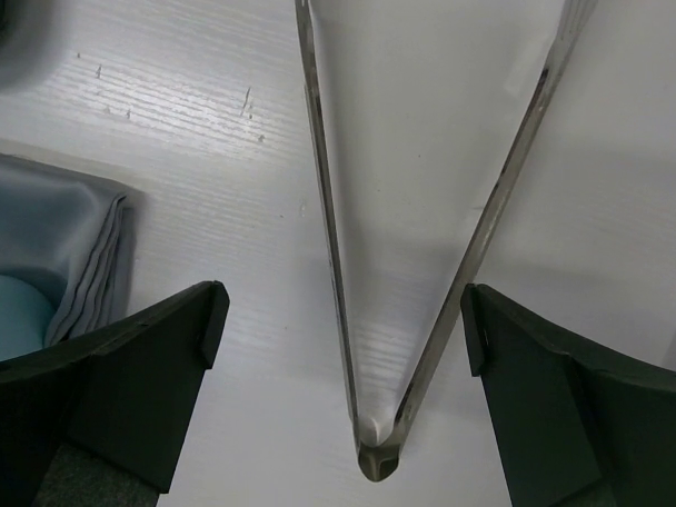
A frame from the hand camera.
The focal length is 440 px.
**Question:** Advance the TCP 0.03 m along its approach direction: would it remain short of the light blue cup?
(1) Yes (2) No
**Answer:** 2

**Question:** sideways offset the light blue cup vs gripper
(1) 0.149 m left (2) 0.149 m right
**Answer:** 1

